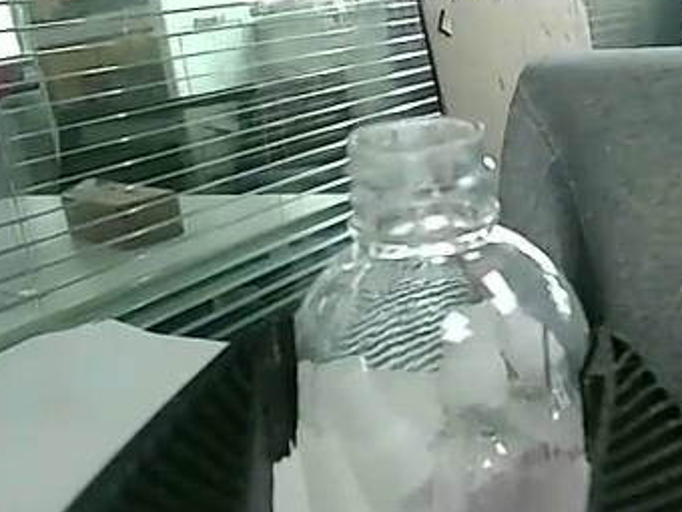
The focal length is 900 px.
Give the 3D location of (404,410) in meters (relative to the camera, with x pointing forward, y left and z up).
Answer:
(0.127, -0.009, -0.022)

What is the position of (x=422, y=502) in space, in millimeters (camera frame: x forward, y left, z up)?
(130, -12, -35)

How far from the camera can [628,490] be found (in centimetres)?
9.7

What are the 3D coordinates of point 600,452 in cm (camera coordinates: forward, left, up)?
(10.5, -3.1, -2.3)

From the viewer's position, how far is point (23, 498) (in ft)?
1.765

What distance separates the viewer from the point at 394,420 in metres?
0.127

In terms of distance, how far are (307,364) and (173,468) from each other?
0.033m

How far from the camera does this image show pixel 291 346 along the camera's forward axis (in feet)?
0.436

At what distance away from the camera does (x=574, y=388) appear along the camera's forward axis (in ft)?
0.419

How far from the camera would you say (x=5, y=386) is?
2.329 feet

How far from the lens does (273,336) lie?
0.423ft

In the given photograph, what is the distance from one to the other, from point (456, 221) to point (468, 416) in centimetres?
2.7

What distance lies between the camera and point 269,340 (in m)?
0.128

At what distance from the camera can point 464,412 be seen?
12.5 centimetres
